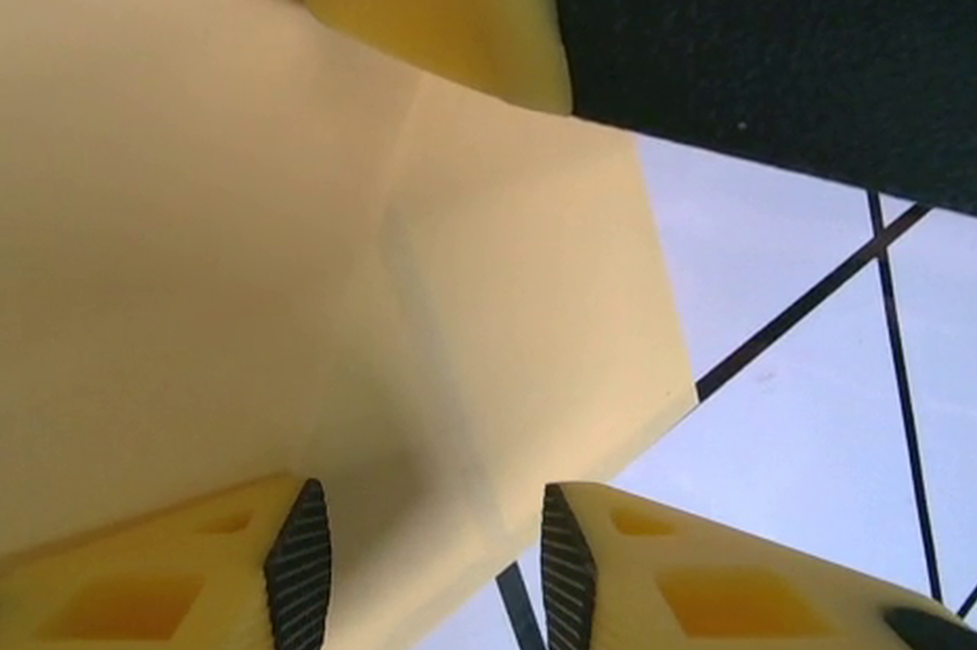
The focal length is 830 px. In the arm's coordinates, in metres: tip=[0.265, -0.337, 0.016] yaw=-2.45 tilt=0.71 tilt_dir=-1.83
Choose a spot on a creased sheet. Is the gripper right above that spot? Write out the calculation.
Creased sheet: at (131, 191)
Spot straight below the gripper: (391, 493)
Offset right in the picture: about -0.030 m
Offset up in the picture: about 0.038 m
Picture right, in the arm's axes = (cos(yaw), sin(yaw)) = (cos(-2.45), sin(-2.45)) = (-0.770, -0.638)
Picture up, in the arm's axes = (-sin(yaw), cos(yaw)) = (0.638, -0.770)
Move = offset right * picture right + offset up * picture up = -0.030 * (-0.770, -0.638) + 0.038 * (0.638, -0.770) = (0.047, -0.010) m
New position = tip + move = (0.265, -0.337) + (0.047, -0.010) = (0.312, -0.347) m
Length of the move = sqrt(0.047^2 + (-0.010)^2) = 0.048 m
Lined up (within 0.02 m)? 0.048 >= 0.02, so no
